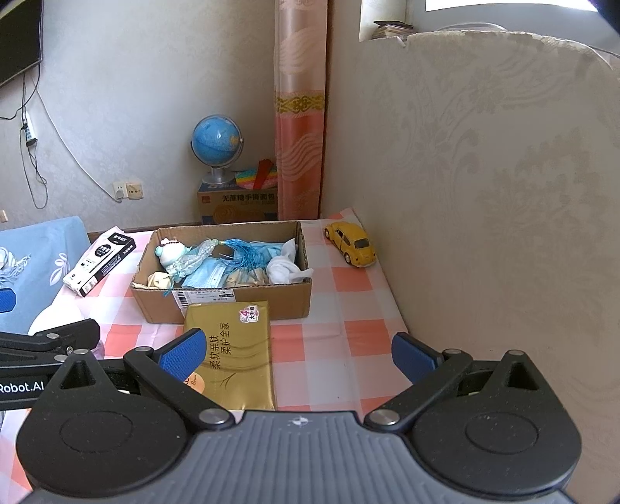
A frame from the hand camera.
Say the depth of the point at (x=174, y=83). 0.965m
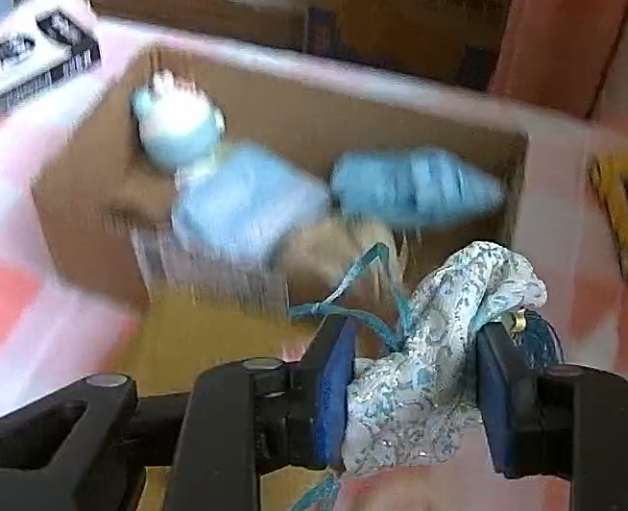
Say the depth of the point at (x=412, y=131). 0.388m
